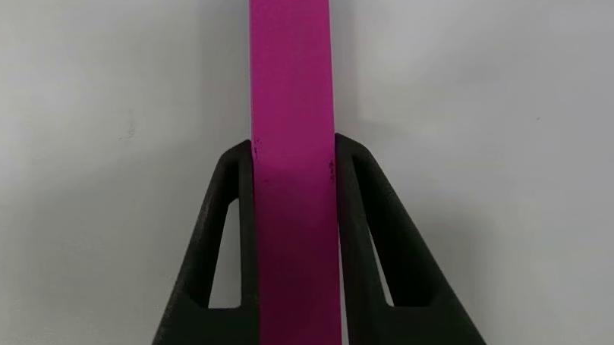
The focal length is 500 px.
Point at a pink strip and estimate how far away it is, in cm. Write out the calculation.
Pixel: (294, 87)
Endpoints: (250, 151), (335, 147)
Apparent size = sqrt((335 - 250)**2 + (151 - 147)**2) = 85 px
Actual size ~ 2.0 cm
Depth = focal length * actual size / apparent size = 500 * 2.0 / 85 = 11.8 cm
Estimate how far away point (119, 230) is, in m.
0.127
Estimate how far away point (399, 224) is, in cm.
10.0
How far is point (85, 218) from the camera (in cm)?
12.7
